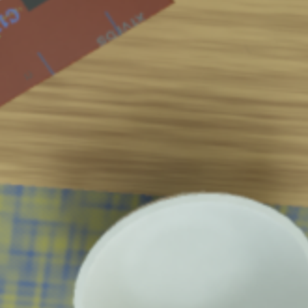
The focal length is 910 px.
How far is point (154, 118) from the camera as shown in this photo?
0.321 meters

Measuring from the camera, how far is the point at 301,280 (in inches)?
13.37

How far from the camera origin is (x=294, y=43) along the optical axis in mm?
315

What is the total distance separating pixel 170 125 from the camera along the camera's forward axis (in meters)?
0.323

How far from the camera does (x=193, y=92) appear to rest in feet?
1.044

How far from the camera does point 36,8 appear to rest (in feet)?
0.832
